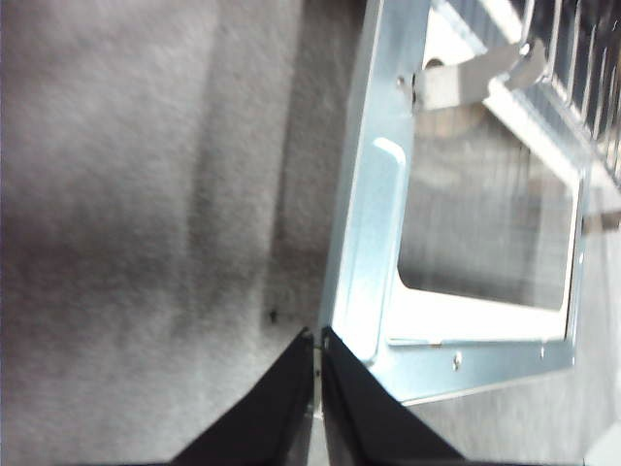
> Tell me the distance from the viewpoint to the spot at pixel <463, 431>. (in centimeters)
Maybe 26.8 centimeters.
> Check whether the distance from the camera to the spot at pixel <399, 379> is below 7 centimeters.
nope
> Let me know the depth of the spot at pixel <275, 351>. (in centimeters)
Roughly 16.1 centimeters.
> hey which is further back, the spot at pixel <382, 256> or the spot at pixel <294, 253>
The farther one is the spot at pixel <294, 253>.
> The spot at pixel <215, 136> and the spot at pixel <286, 163>: how much farther off is the second one? (in centimeters)
The gap is 2.3 centimeters.
> Kindly provide the distance between the spot at pixel <382, 256> and the spot at pixel <399, 379>. (in centimeters)
That's roughly 4.7 centimeters.
> I need the actual distance from the spot at pixel <294, 253> to the spot at pixel <463, 431>, not the on-screen one. (in centimeters)
About 17.8 centimeters apart.
> For the log: distance between the spot at pixel <215, 136> and the spot at pixel <286, 163>? (in centimeters)
Around 3.2 centimeters, point to point.
